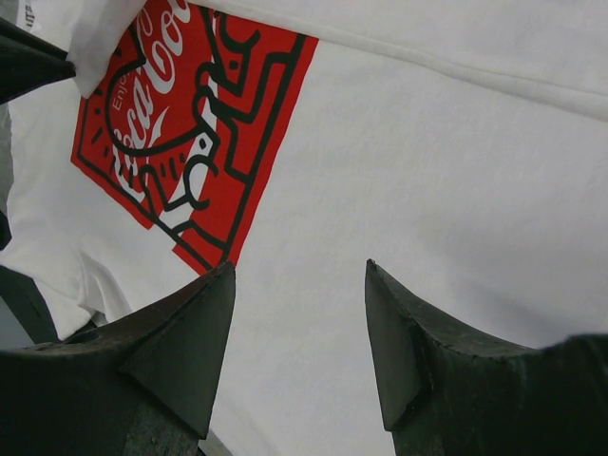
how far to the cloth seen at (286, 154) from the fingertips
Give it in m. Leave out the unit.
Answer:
0.116
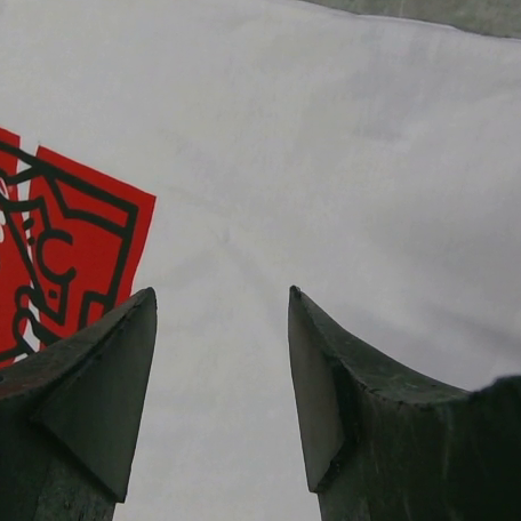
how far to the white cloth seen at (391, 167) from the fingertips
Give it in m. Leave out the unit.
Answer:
0.115
